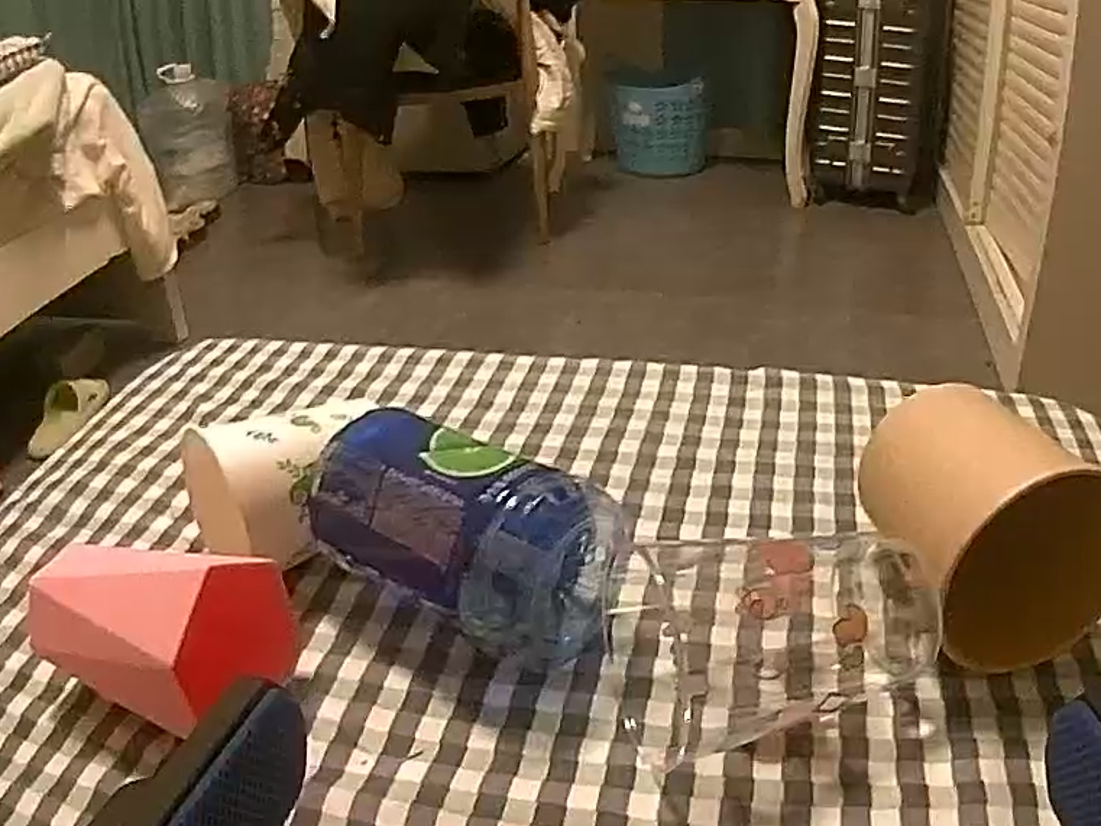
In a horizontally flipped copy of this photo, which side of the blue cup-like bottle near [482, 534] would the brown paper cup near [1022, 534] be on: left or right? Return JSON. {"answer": "left"}
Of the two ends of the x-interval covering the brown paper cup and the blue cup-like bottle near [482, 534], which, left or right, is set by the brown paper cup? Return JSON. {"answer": "right"}
